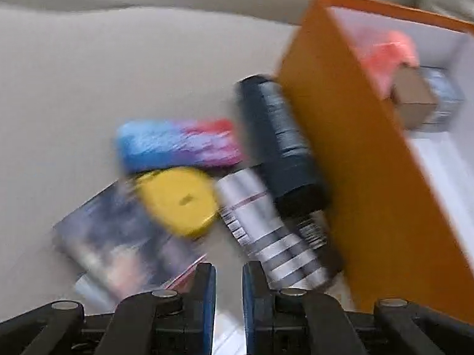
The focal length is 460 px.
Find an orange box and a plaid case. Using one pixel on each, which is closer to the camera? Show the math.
Orange box: pixel (418, 231), depth ~ 26.7 cm
Plaid case: pixel (248, 212), depth ~ 33.1 cm
Depths: 26.7 < 33.1
Closer: orange box
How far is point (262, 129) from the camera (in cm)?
35.9
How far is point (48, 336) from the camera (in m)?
0.079
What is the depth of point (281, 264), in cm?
31.6
